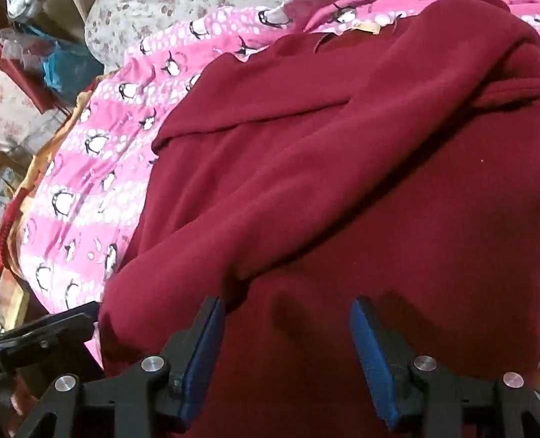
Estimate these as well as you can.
I'm trying to figure out if the surface at (332, 142) or the surface at (487, 161) is closer to the camera. Which? Answer in JSON.

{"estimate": "surface at (487, 161)"}

Estimate the distance that separates the surface at (487, 161) and the surface at (315, 97). (in centimetres) Round it. Answer in JSON.

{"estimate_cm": 14}

Checking: how far is the surface at (278, 282) from my camera right now, in centimetres? Round it. Answer in JSON.

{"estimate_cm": 16}

Now find how far the surface at (278, 282) is from the surface at (179, 338). (in centimetres) Round it. Answer in JSON.

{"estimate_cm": 8}

Is the camera closer to the surface at (106, 257) than to the surface at (179, 338)? Answer in JSON.

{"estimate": false}

Estimate how far from the lens the surface at (315, 97) is. (in centimetres) Round it. Answer in JSON.

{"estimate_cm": 22}

How much distance separates the camera from the surface at (498, 159), in centimetres? Round it. Answer in JSON.

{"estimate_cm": 12}

